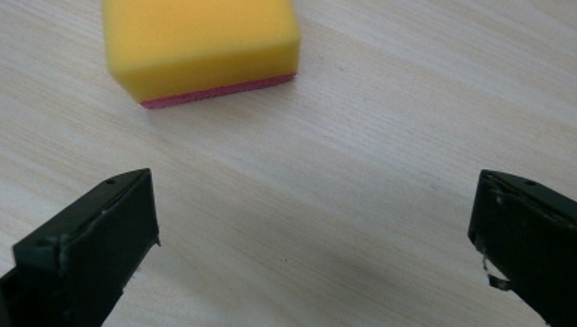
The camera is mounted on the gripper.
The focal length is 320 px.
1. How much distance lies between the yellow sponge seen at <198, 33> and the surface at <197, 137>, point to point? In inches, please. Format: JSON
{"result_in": 1.7}
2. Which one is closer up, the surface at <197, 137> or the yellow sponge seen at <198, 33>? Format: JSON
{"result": "yellow sponge seen at <198, 33>"}
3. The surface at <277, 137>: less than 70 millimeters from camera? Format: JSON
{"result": false}
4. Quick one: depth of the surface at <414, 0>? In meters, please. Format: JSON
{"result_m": 0.160}
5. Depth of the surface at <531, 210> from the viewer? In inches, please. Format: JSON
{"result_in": 2.8}
